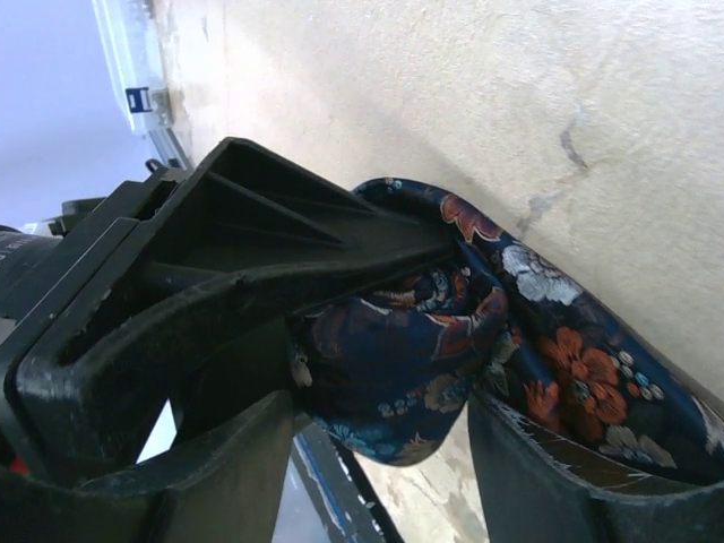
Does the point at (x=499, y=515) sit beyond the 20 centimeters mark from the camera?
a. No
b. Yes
a.
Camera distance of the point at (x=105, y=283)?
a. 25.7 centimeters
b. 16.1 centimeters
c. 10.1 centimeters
c.
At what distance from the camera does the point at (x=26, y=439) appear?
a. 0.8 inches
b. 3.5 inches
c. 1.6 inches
b.
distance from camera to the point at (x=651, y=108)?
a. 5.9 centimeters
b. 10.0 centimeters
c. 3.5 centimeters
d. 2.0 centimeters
b.
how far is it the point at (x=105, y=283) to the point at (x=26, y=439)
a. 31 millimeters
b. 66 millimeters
a.
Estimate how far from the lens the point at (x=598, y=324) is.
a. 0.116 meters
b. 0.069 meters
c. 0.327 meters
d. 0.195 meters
a.
